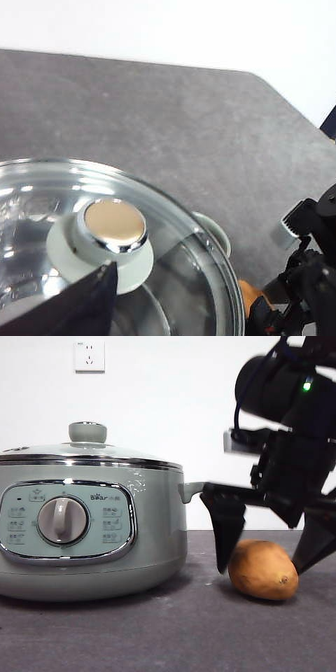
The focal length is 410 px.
**Question:** What is the depth gap between the gripper fingertips and the lid located at (26, 272), along the approach direction only?
**Answer:** 182 millimetres

**Question:** How big is the sideways gap from the hand to the lid located at (26, 272), and which way?
**Answer:** 155 millimetres to the left

